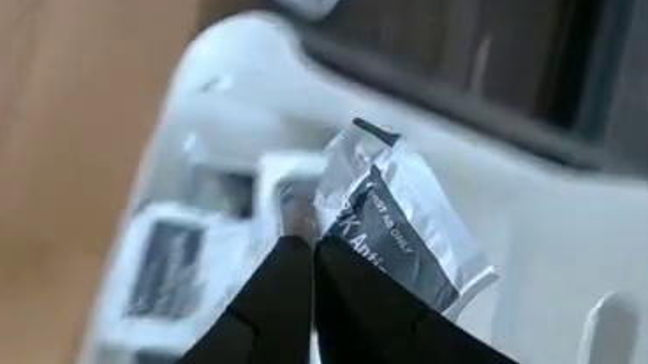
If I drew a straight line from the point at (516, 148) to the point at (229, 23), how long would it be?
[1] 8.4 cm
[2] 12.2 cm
[2]
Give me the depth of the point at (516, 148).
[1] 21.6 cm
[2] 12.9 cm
[1]
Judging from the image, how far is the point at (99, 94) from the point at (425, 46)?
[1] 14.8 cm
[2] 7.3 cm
[1]
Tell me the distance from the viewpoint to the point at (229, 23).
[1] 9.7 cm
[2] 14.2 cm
[2]
